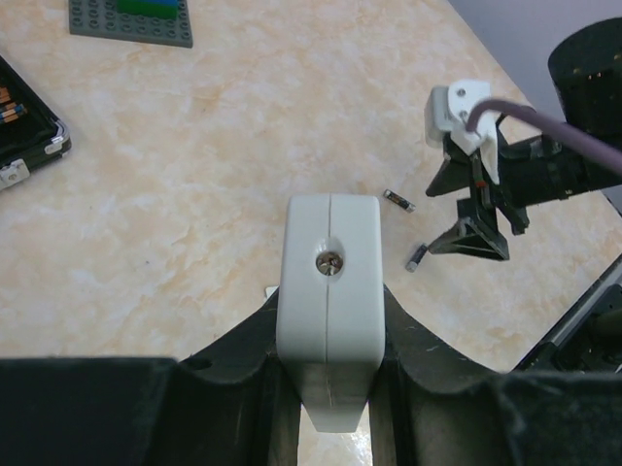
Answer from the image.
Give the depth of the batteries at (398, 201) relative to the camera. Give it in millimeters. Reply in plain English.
From the viewpoint of this photo, the batteries at (398, 201) is 518 millimeters away.
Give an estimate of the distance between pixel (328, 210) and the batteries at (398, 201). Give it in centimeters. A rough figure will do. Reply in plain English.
A string stretched from pixel (328, 210) to the batteries at (398, 201) would measure 45 centimeters.
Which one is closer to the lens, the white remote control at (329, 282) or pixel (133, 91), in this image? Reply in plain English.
When the white remote control at (329, 282) and pixel (133, 91) are compared by distance to the camera, the closer is the white remote control at (329, 282).
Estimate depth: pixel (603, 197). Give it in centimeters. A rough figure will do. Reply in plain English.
The depth of pixel (603, 197) is 68 centimeters.
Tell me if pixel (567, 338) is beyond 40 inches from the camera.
Nope
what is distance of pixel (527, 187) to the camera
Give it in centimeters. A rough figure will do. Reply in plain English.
From the lens, pixel (527, 187) is about 33 centimeters away.
